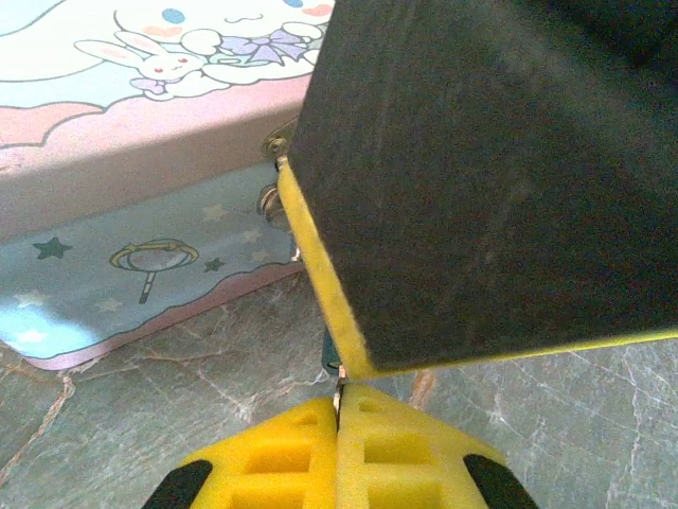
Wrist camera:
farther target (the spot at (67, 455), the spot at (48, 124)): The spot at (67, 455).
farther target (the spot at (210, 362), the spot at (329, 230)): The spot at (210, 362).
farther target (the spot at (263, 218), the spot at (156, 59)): The spot at (263, 218).
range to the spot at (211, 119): 8.5cm.
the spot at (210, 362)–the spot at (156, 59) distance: 8.6cm.
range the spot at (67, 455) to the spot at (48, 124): 8.7cm.
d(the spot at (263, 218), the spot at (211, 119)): 3.7cm.
